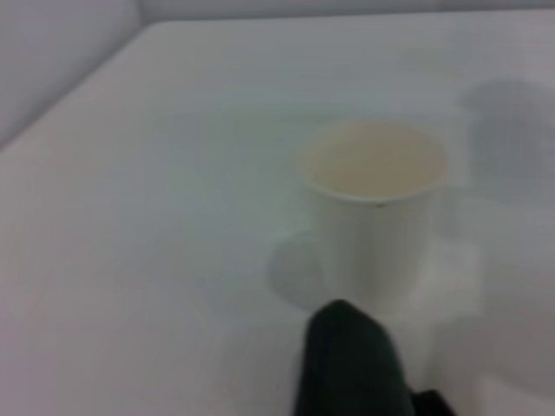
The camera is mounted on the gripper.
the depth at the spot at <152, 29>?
71.3 centimetres
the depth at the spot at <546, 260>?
30.1 centimetres
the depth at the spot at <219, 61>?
58.9 centimetres
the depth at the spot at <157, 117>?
49.6 centimetres
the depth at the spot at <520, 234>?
32.0 centimetres
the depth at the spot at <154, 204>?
38.6 centimetres
